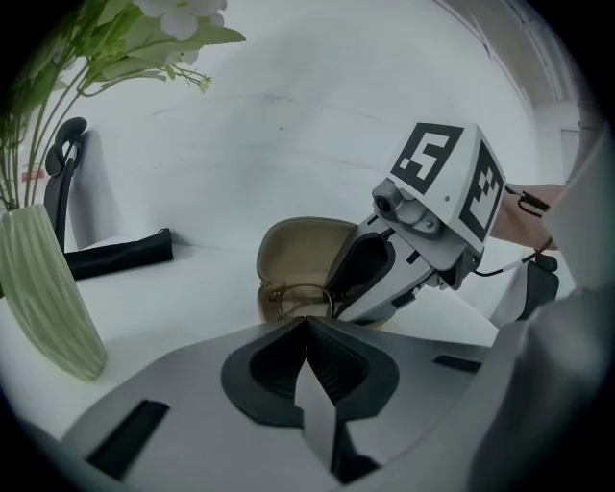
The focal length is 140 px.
What distance is point (313, 120) from the camera at? A rough figure will do. Use a full sentence. Relative to the camera, point (313, 120) sits at a depth of 22 centimeters.
How far is point (198, 272) located from point (269, 114)? A rough figure will do. Use a full sentence. In the real scene, point (198, 272) and point (269, 114) are separated by 33 centimeters, point to point.
Please report the distance between the lens and point (269, 114). A rough figure will do. Use a full sentence. The camera is separated from point (269, 114) by 21 centimeters.
Determine the distance from point (180, 192) to point (194, 219). A rough figure will do. Tell me briefly. Straight-line distance, point (180, 192) to point (194, 219): 7 centimeters.
